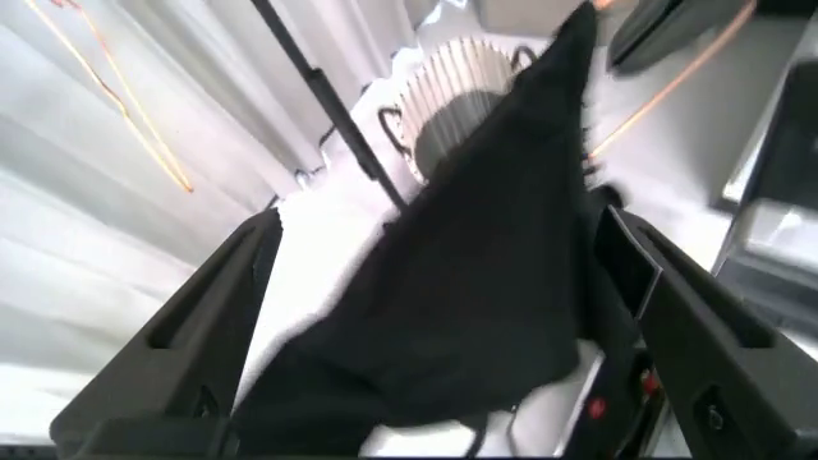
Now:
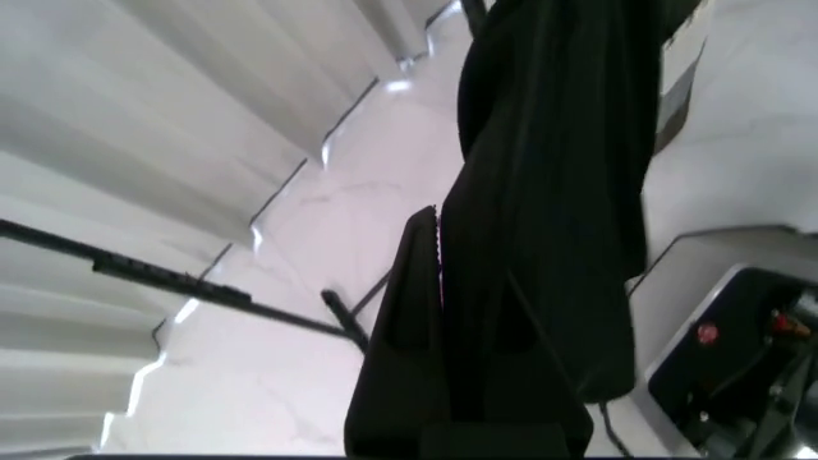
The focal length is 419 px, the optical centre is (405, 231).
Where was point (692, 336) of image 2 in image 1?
[585, 413]
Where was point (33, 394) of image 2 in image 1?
out of view
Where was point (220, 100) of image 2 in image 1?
[111, 236]
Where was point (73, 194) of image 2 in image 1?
out of view
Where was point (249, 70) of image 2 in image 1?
[143, 203]
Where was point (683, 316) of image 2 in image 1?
[575, 394]
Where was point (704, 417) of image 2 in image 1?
out of view
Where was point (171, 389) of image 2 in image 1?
out of view
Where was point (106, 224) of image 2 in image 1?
out of view
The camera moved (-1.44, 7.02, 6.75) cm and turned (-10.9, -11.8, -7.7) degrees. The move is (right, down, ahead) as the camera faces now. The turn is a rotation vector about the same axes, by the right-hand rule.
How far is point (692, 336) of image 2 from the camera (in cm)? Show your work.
Match in image 1: (585, 413)
Lens distortion: small
Without the rotation = (585, 413) rotated by (10.9, 11.8, 7.7) degrees = (658, 367)
Disparity in x = 658 − 692 = -34 px
Pixels from centre = 658 − 405 = 253 px
Depth = (focal length × move right − pixels from centre × move ahead) / disparity = (419 × (-1.44) − 253 × 6.75) / (-34) = (-603.36 − 1707.75) / (-34) = -2311.11 / (-34) = 68.0 cm
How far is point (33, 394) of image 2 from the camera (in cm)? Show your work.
Match in image 1: out of view, so can't triangulate
Estimated depth ≈ 130.4 cm
